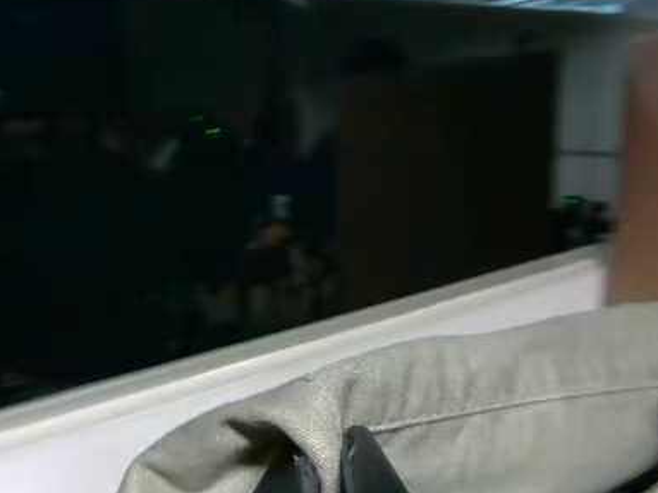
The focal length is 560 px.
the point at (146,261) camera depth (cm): 91.6
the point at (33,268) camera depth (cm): 82.7
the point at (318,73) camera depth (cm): 106.6
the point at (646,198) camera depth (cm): 101.3
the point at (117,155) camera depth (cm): 89.0
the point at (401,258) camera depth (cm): 118.0
